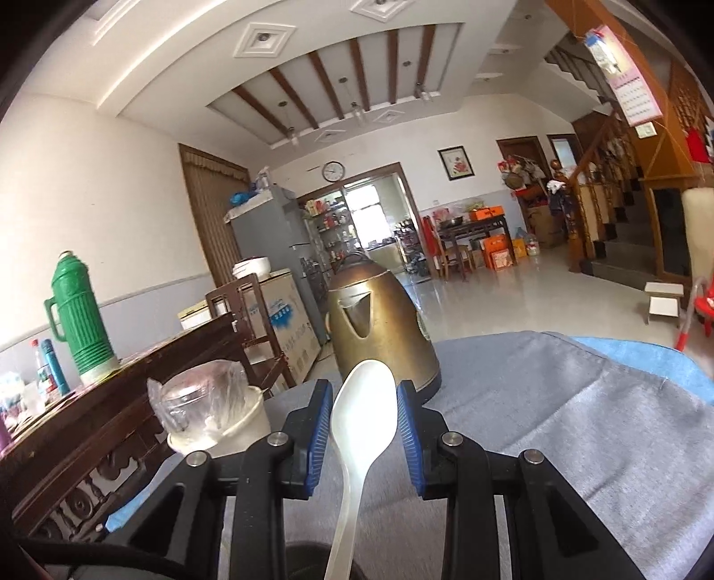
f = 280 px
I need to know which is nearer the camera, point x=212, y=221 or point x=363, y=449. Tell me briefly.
I'd say point x=363, y=449.
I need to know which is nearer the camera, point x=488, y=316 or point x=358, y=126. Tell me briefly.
I'd say point x=488, y=316.
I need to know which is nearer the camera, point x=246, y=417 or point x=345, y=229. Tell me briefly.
I'd say point x=246, y=417.
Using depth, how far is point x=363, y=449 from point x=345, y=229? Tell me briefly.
About 4.51 meters.
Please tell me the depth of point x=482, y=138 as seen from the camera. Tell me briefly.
It's about 3.56 meters away.
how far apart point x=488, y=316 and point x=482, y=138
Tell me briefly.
Somewhere around 3.46 meters.
